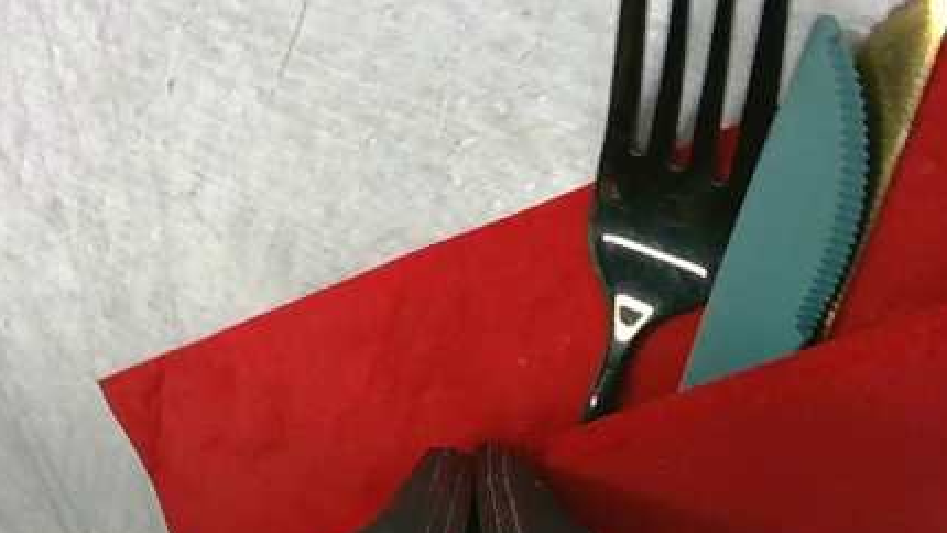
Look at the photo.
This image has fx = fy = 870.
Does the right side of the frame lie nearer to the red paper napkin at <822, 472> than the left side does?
yes
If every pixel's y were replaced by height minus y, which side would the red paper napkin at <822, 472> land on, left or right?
right
